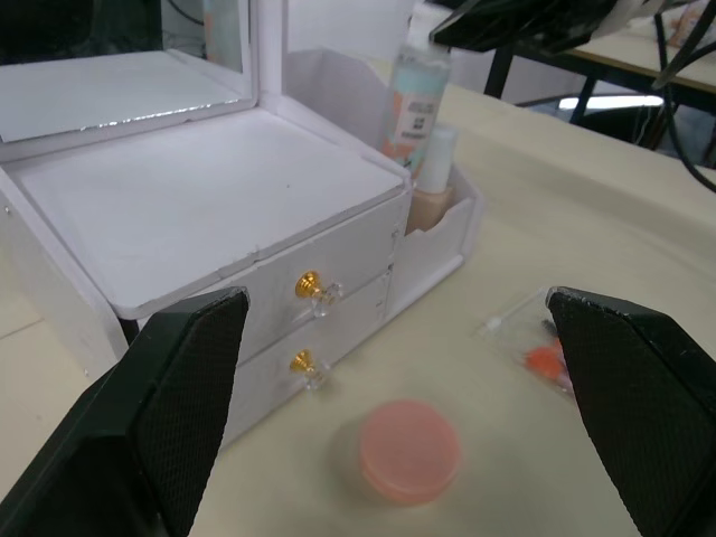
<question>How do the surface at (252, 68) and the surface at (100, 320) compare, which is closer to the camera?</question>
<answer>the surface at (100, 320)</answer>
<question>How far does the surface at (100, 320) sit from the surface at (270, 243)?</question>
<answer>69mm</answer>
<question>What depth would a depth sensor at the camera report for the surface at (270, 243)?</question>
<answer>185mm</answer>
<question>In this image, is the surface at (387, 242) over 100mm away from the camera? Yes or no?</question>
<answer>yes</answer>
